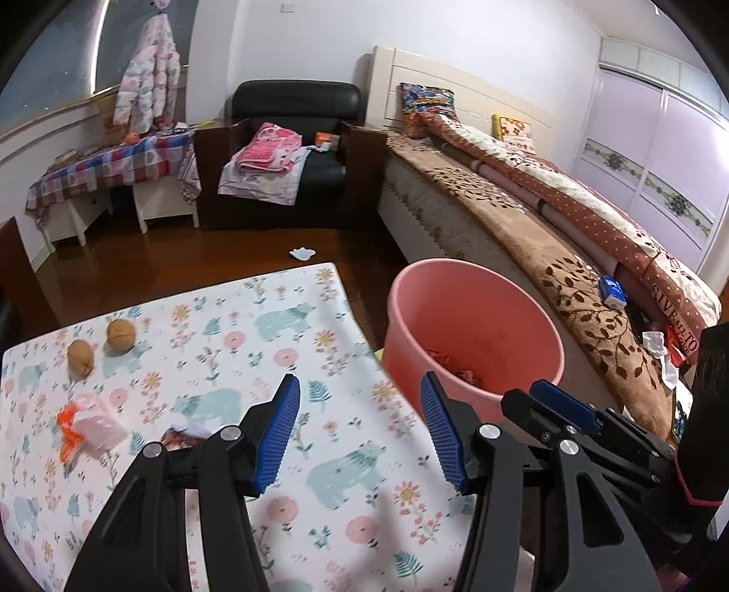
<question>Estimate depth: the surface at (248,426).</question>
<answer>81 millimetres.</answer>
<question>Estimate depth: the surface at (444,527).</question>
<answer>158 millimetres.</answer>
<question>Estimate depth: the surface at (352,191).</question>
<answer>1297 millimetres.</answer>
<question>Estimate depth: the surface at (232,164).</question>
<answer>1055 millimetres.</answer>
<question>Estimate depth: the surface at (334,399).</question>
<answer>237 millimetres.</answer>
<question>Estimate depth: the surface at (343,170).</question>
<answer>1226 millimetres.</answer>
